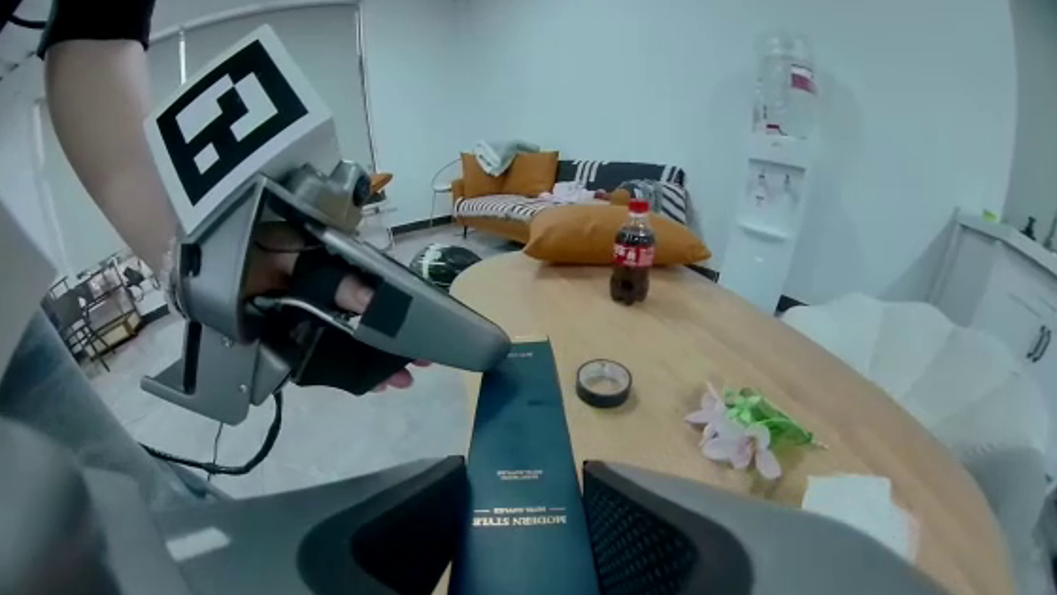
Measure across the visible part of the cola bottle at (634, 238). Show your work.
True size ≈ 15.0 cm
Opposite edges: (628, 303), (639, 201)
Apparent size = √((639 − 628)² + (303 − 201)²) = 103 px
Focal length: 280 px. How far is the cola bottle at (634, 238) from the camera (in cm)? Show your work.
Distance from the camera = focal length × true size ÷ apparent size = 280 × 15.0 ÷ 103 = 40.8 cm
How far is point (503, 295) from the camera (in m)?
0.488
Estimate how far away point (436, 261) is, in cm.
141.9
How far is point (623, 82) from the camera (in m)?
1.409
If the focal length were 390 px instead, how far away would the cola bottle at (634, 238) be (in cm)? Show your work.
Distance from the camera = focal length × true size ÷ apparent size = 390 × 15.0 ÷ 103 = 56.8 cm
